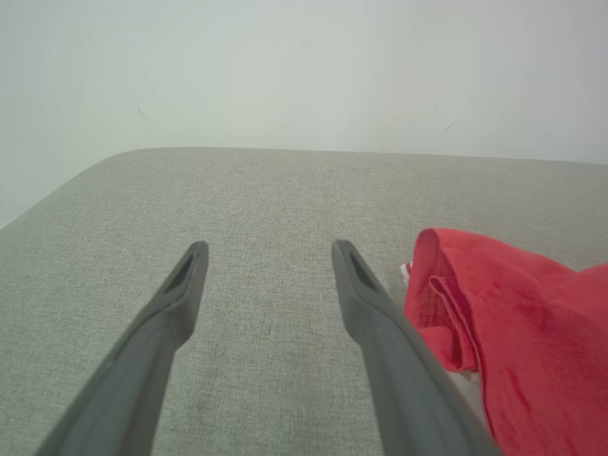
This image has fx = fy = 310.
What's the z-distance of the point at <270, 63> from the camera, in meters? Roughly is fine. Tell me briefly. Around 0.56 meters.
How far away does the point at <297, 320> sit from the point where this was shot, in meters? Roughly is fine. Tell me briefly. It's about 0.21 meters away.
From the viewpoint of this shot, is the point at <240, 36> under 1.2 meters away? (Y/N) Y
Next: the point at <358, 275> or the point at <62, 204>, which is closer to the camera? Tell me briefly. The point at <358, 275> is closer.
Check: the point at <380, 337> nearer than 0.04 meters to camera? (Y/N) N
